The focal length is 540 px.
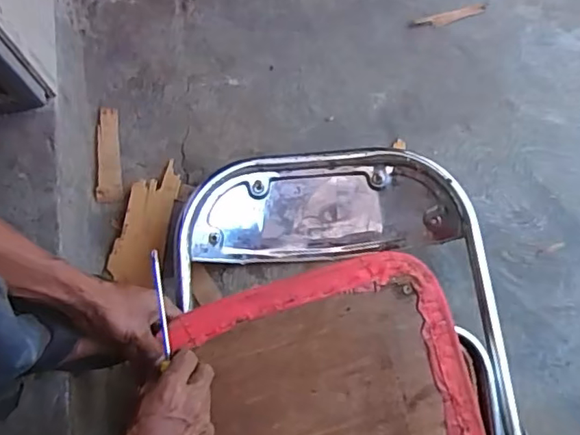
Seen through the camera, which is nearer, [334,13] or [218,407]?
[218,407]

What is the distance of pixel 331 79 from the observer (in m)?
0.882

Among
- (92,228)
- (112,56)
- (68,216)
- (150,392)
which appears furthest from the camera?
(112,56)

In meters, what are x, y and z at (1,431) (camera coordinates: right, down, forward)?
(-0.322, 0.240, 0.601)

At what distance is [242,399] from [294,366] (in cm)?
7.0

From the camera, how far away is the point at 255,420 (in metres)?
0.628

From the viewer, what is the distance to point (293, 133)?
858 mm

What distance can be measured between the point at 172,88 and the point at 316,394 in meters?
0.518

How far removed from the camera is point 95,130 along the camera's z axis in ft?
2.717

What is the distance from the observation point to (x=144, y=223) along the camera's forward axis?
0.794 meters

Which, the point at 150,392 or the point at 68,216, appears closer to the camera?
the point at 150,392

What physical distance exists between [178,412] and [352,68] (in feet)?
1.988

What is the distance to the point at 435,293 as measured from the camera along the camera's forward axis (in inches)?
27.02

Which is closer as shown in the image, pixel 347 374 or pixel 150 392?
pixel 150 392

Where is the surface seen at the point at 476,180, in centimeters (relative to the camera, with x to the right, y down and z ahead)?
(28.9, -5.7, 85.4)

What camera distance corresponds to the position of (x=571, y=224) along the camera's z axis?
84.3cm

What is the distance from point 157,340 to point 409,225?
0.395 meters

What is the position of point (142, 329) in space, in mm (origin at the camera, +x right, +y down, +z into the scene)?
(-161, 121, 587)

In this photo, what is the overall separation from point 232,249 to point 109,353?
223 mm

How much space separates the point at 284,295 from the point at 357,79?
16.38 inches

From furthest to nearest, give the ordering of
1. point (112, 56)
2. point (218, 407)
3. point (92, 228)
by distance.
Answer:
point (112, 56)
point (92, 228)
point (218, 407)

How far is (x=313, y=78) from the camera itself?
882 mm

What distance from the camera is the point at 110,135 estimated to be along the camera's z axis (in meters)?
0.822
